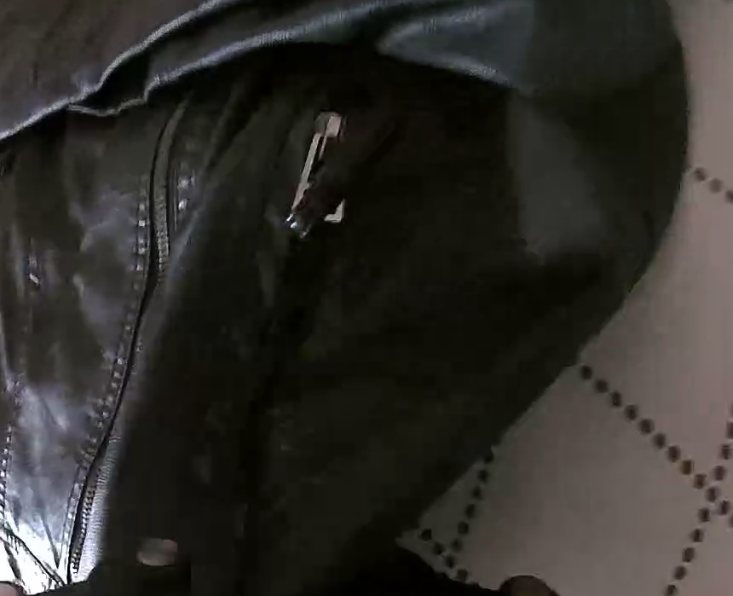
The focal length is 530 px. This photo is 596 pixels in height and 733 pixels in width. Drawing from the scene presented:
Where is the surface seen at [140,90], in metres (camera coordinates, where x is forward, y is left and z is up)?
(0.158, 0.075, 0.073)

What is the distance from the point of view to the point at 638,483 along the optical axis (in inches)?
5.48

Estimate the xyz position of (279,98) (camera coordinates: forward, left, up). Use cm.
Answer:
(14.3, 2.3, 5.8)

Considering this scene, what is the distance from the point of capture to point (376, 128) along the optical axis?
13.8 cm

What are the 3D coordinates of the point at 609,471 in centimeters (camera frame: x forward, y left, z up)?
(14.5, -7.8, -5.1)

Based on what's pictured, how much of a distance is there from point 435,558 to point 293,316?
99 mm

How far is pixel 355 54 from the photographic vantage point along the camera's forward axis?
143 millimetres

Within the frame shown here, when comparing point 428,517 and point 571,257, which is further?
point 428,517

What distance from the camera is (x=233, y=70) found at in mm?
147

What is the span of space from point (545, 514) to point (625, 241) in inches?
3.39

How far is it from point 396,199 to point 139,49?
0.100 meters

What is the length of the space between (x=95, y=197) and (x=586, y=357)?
0.177 meters

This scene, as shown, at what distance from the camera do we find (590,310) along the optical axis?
0.422 feet

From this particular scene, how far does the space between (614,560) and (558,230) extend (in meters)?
0.102

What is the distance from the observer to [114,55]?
154 mm

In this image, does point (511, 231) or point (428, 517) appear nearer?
point (511, 231)

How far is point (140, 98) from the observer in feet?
0.525

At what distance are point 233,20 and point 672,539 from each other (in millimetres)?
203

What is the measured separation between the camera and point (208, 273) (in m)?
0.134

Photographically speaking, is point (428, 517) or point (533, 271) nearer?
point (533, 271)

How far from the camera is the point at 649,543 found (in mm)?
133
